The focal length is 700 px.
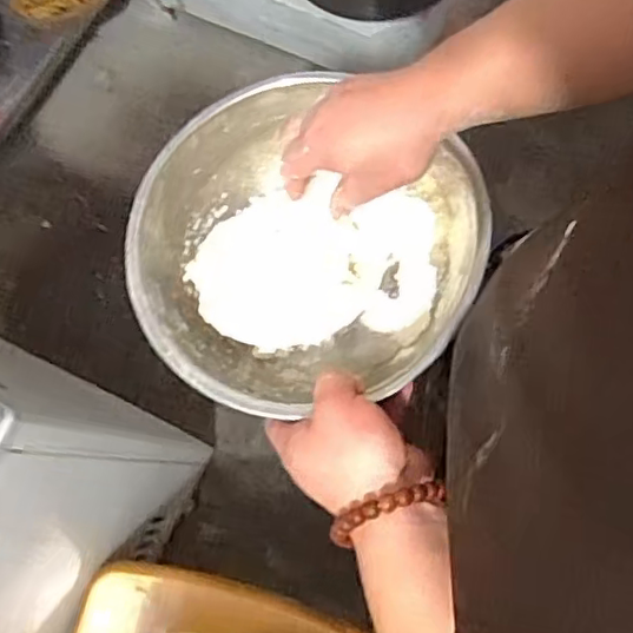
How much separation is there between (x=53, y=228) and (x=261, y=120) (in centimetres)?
119.1

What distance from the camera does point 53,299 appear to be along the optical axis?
165.1 cm

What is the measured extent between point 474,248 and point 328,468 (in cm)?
19.2

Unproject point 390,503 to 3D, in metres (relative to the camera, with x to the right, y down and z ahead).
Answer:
(0.042, 0.101, 0.417)

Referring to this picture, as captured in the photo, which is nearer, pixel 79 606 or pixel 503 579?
pixel 503 579

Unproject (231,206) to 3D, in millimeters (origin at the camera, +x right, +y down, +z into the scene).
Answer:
(-78, -104, 635)

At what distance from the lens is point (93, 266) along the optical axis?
1.687 meters

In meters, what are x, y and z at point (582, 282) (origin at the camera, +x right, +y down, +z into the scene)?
(0.115, -0.017, 0.302)

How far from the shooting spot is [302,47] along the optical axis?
1538 mm

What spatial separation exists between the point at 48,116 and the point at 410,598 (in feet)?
5.072

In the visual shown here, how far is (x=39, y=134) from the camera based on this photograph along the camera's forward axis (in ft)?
5.342

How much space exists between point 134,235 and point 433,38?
1300 millimetres

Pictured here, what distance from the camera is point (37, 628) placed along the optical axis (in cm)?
102.5

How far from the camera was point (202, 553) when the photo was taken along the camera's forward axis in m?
1.473

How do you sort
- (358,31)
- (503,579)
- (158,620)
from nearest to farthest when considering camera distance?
(503,579) → (158,620) → (358,31)

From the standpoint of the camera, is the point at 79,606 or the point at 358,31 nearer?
the point at 79,606

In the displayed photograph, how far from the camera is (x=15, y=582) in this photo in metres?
1.005

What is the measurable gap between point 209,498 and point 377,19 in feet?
3.376

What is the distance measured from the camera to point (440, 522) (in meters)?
0.426

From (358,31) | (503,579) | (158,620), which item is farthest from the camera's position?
(358,31)

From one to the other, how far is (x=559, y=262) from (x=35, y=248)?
1.513 metres

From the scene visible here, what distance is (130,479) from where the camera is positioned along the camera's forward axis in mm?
1152
